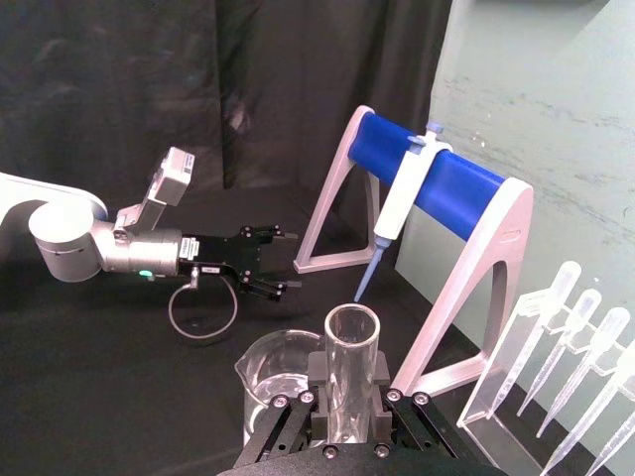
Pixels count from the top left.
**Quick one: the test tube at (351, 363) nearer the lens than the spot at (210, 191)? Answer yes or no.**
yes

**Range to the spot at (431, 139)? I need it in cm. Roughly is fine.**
42

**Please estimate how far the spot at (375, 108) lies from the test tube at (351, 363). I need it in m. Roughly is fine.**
0.84

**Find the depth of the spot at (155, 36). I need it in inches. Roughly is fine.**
27

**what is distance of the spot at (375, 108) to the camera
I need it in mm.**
893

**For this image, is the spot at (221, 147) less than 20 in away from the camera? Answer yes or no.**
no

